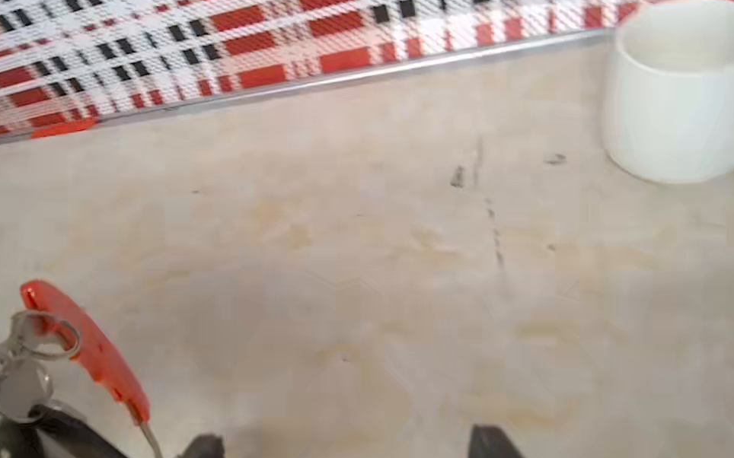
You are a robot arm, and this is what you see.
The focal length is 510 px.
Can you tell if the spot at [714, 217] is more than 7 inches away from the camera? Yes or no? Yes.
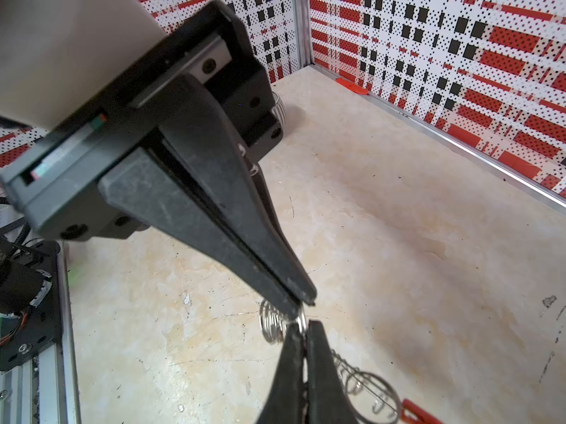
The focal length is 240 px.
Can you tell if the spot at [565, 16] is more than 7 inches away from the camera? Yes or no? Yes.
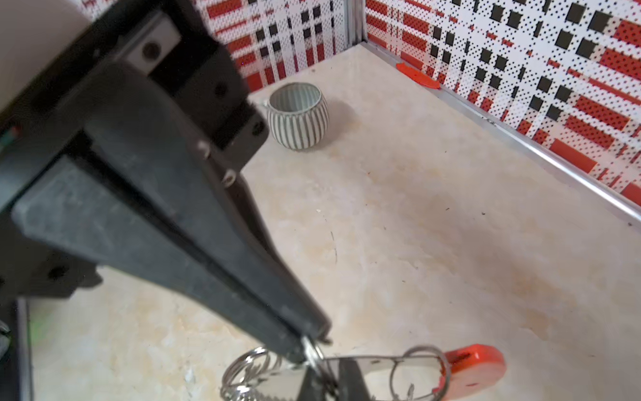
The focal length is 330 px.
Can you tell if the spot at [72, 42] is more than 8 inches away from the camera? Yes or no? No.
